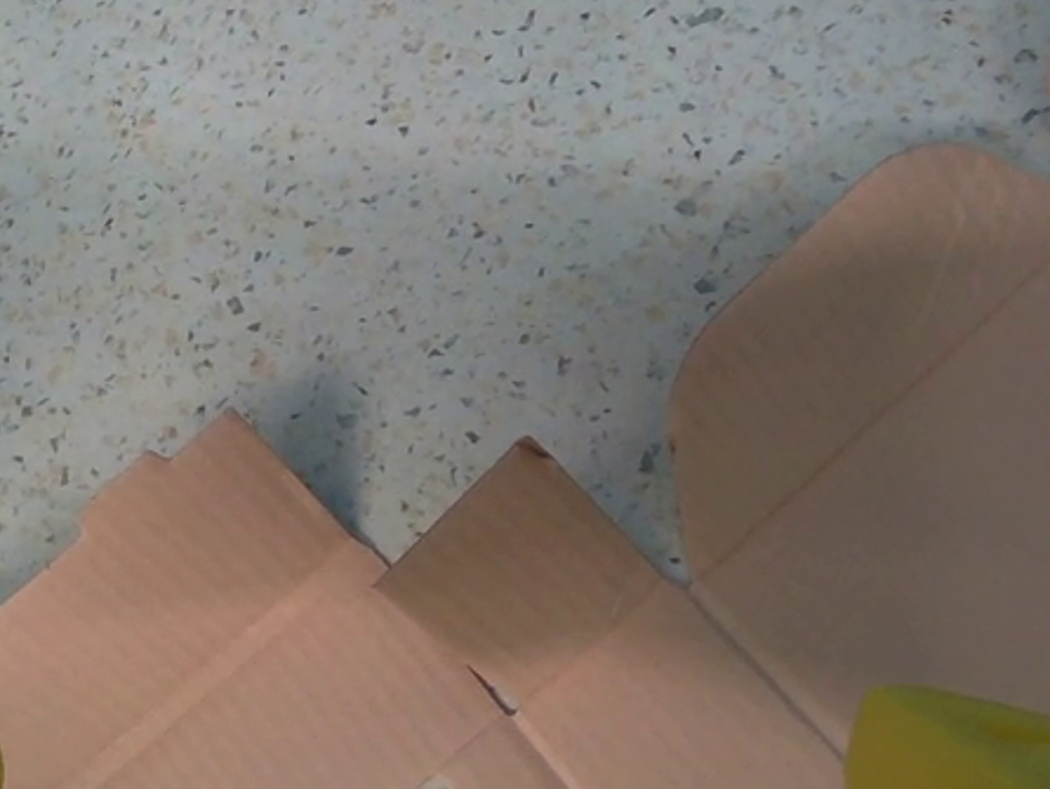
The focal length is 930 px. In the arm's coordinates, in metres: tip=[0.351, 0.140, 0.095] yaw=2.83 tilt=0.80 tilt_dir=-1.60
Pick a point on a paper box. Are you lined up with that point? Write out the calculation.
Paper box: pixel (429, 736)
Where the gripper would land if lowered vertically: (544, 708)
Gap right in the picture ≈ -0.022 m
Gap up in the picture ≈ -0.004 m
Picture right, in the arm's axes = (cos(yaw), sin(yaw)) = (cos(2.83), sin(2.83)) = (-0.952, 0.307)
Picture up, in the arm's axes = (-sin(yaw), cos(yaw)) = (-0.307, -0.952)
Move = gap right * picture right + gap up * picture up = -0.022 * (-0.952, 0.307) + (-0.004) * (-0.307, -0.952) = (0.022, -0.003) m
Goal = tip + move = (0.351, 0.140) + (0.022, -0.003) = (0.373, 0.137) m
Distance to move = sqrt(0.022^2 + (-0.003)^2) = 0.022 m
Lined up (within 0.02 m)? 0.022 >= 0.02, so no
